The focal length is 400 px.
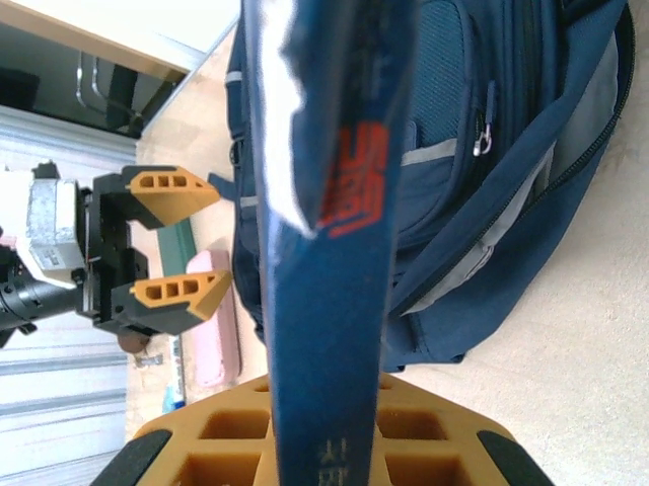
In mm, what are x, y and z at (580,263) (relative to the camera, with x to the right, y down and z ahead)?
(137, 12, 212)

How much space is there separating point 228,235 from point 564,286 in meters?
0.403

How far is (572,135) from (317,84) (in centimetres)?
21.9

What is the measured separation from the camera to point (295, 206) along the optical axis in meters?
0.043

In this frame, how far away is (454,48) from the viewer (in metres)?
0.216

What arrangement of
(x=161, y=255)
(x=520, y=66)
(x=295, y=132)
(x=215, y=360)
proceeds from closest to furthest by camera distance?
(x=295, y=132) → (x=520, y=66) → (x=215, y=360) → (x=161, y=255)

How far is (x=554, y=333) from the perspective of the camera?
21.7cm

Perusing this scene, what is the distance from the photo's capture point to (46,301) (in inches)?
10.15

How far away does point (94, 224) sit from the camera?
0.846 ft

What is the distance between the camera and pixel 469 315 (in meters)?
0.236

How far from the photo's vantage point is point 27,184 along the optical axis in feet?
0.663

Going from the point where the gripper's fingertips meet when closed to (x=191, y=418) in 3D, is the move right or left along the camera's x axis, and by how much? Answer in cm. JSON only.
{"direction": "left", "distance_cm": 2.4}

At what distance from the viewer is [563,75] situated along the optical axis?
0.637 ft

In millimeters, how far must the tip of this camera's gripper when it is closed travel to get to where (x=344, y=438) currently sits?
44

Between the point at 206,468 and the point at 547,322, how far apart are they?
0.704 ft

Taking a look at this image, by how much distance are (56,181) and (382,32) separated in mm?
225

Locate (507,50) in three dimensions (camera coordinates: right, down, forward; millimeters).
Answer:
(93, -99, 202)

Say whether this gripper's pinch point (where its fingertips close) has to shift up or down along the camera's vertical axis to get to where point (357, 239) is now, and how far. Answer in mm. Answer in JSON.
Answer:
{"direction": "up", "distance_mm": 36}

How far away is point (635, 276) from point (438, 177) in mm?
108

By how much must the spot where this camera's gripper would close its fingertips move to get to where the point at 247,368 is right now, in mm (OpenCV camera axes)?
(-90, 107, 355)

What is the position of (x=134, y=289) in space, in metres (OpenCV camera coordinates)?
(-0.117, 0.029, 0.240)

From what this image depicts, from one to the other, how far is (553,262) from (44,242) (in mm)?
269

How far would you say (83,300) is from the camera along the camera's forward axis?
0.802 feet

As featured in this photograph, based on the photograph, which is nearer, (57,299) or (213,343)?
(57,299)

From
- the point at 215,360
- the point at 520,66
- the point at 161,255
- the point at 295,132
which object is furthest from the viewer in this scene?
the point at 161,255

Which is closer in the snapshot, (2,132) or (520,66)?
(520,66)
